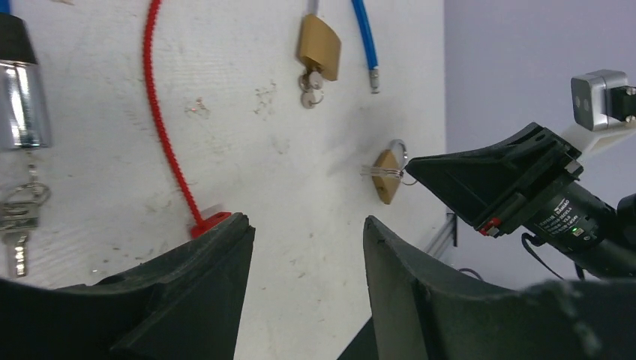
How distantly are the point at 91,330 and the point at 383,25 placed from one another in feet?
1.606

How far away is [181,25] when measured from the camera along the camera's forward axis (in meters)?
0.228

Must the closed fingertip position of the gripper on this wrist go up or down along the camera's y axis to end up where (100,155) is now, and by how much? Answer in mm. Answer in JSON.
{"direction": "up", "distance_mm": 34}

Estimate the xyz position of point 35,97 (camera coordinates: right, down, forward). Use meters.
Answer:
(-0.135, -0.042, 0.154)

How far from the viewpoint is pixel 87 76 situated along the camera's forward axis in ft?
0.611

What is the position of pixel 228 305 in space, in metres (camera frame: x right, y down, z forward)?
(-0.030, 0.042, 0.111)

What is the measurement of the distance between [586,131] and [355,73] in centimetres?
24.6

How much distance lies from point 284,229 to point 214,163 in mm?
107

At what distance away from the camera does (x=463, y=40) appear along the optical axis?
68.3 cm

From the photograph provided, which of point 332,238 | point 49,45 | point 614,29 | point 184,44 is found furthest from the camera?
point 614,29

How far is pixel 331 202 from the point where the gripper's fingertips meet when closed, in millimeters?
245

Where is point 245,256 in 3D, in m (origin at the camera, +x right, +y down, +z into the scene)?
(-0.029, 0.030, 0.135)

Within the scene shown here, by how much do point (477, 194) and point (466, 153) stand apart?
0.039m

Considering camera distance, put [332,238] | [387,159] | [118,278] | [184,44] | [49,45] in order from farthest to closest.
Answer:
[387,159], [332,238], [184,44], [49,45], [118,278]

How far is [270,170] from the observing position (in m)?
0.309

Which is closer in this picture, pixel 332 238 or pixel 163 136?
pixel 163 136

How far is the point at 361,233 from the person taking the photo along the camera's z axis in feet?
1.493

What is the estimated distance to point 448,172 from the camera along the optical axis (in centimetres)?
30.0

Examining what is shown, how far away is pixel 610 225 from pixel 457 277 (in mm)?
281

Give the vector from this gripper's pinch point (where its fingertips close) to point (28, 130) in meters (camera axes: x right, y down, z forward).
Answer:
(-0.131, -0.042, 0.002)

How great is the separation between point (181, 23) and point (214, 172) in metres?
0.110

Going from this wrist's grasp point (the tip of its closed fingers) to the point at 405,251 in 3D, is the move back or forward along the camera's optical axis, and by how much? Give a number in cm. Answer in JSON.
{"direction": "back", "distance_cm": 5.2}

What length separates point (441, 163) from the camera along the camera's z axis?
30.1cm

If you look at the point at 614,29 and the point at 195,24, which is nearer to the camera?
the point at 195,24

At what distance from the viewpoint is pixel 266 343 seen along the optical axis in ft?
1.067

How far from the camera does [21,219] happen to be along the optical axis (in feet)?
0.552

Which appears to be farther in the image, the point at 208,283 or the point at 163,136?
the point at 163,136
